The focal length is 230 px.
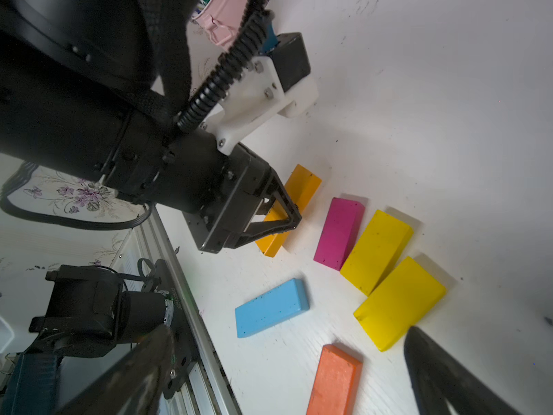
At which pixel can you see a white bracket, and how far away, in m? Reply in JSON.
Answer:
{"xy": [254, 104], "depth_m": 0.167}

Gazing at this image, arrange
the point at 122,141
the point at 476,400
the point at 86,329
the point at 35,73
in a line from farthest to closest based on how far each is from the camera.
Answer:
the point at 86,329
the point at 122,141
the point at 35,73
the point at 476,400

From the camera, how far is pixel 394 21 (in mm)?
255

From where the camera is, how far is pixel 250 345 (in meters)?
0.251

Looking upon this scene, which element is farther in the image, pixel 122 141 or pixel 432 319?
pixel 432 319

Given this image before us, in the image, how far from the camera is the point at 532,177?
0.147 m

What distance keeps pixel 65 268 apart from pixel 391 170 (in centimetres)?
35.7

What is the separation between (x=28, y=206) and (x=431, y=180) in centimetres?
67.6

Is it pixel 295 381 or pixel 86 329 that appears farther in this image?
pixel 86 329

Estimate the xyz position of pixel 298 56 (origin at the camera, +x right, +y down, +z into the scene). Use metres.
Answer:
(0.015, -0.098, 0.160)

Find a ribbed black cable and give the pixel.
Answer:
(226, 72)

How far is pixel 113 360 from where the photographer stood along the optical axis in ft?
1.426

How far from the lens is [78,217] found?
1.709 ft

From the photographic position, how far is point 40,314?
238mm

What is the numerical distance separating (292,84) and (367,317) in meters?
0.169

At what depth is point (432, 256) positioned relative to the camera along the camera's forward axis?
0.556ft

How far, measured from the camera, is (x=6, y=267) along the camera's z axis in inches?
19.13

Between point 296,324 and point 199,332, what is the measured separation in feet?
0.516

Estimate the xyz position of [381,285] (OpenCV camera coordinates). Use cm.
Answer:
(7.9, 5.5, 17.3)
